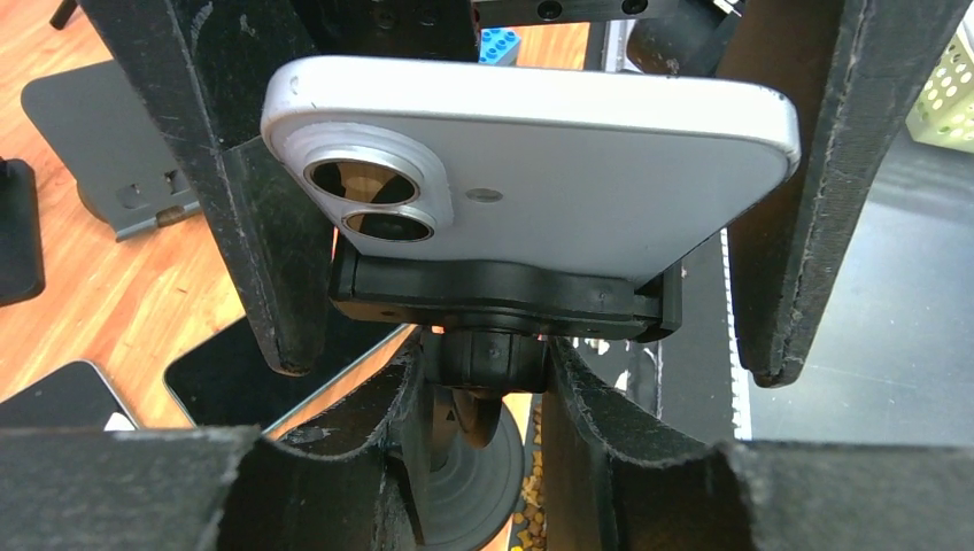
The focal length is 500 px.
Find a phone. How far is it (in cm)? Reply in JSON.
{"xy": [566, 171], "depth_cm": 6.6}
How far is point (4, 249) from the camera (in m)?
0.313
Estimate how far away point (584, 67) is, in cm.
50.5
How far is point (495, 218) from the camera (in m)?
0.082
